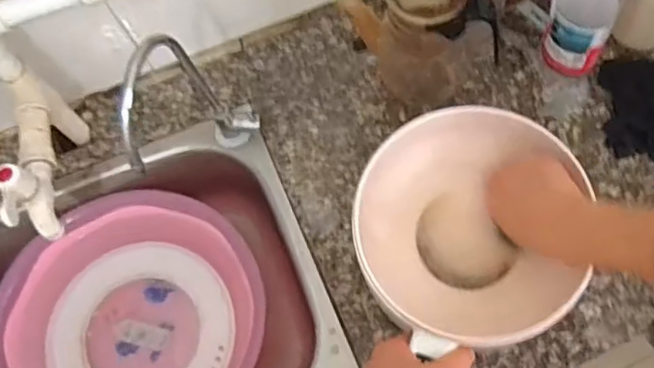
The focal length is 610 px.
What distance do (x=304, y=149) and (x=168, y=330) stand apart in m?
0.289

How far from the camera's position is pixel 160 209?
0.773 m

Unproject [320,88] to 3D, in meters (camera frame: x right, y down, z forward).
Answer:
(-0.005, -0.116, 0.749)

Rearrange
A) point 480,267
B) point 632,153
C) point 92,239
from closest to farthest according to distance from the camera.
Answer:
point 480,267 → point 632,153 → point 92,239

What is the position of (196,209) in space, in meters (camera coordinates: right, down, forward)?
(-0.155, 0.032, 0.769)

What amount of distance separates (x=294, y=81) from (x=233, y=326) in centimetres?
30.8

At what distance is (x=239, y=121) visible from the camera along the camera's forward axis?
2.321ft

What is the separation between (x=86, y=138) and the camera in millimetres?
768

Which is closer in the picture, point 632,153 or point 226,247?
point 632,153

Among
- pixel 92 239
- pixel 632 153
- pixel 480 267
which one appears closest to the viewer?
pixel 480 267

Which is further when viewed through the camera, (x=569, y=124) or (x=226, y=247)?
(x=226, y=247)

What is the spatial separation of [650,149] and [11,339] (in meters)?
0.757

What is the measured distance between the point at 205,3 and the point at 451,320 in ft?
1.487

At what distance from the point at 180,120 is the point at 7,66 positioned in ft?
0.617

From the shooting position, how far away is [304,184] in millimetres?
704

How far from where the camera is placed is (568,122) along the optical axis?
693 millimetres

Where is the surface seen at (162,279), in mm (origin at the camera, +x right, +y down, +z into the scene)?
(-198, 118, 786)

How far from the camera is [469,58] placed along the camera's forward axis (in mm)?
722

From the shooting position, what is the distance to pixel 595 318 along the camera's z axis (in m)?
0.612

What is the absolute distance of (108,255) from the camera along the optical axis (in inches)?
30.34

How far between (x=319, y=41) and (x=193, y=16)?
0.493 ft

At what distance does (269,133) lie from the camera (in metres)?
0.733
